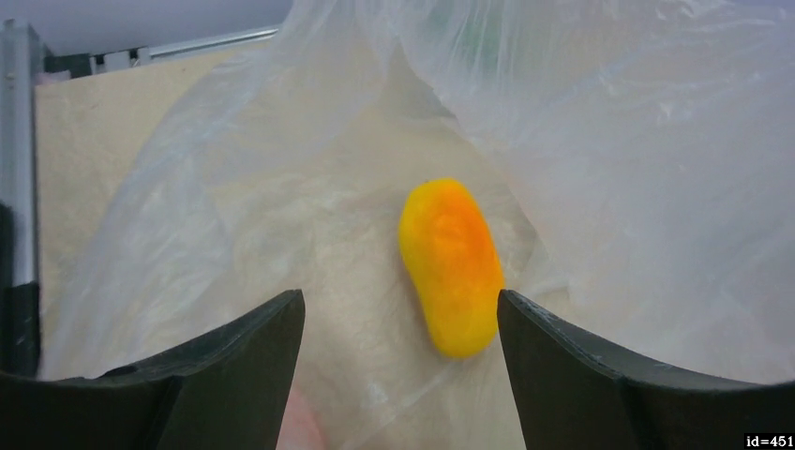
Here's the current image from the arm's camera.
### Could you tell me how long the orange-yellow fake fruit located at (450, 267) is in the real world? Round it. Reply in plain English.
Roughly 12 cm at its longest.

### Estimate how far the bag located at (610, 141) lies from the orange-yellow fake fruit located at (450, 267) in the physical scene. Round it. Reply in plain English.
Roughly 22 cm.

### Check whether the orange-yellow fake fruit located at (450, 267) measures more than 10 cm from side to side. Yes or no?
no

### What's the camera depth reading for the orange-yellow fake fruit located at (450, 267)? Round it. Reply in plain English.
25 cm, roughly.

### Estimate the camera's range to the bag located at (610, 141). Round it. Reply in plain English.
It's 36 cm away.

